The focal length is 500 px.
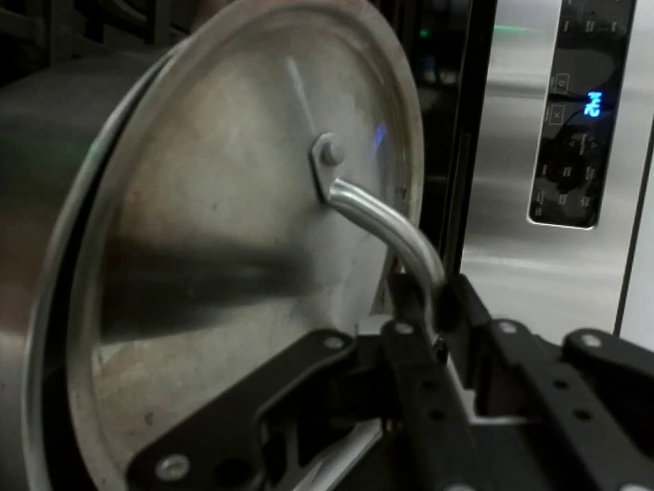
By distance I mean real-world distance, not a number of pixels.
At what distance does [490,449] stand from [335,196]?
0.336 ft

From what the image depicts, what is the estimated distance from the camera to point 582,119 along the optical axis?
509 millimetres

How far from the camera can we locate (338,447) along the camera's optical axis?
0.121 meters

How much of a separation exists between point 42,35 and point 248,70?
0.109m

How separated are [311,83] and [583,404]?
121mm

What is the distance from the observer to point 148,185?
0.422ft

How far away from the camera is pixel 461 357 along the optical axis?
142 millimetres

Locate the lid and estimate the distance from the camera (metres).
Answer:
[238, 177], 0.150 metres

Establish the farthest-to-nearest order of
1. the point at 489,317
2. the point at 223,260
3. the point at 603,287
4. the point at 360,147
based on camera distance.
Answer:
1. the point at 603,287
2. the point at 360,147
3. the point at 223,260
4. the point at 489,317

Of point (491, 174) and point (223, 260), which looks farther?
point (491, 174)

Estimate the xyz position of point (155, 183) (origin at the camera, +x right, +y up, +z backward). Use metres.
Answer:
(-0.044, 0.016, -0.130)

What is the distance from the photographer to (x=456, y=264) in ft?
1.864

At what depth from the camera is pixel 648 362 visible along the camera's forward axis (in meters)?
0.110

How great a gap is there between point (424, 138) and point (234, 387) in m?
0.503

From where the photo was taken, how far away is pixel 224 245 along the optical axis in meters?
0.152

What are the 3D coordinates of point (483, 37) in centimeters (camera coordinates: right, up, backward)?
(16.7, 22.2, -53.2)

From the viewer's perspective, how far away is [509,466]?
3.30 inches

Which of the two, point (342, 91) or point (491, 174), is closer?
point (342, 91)
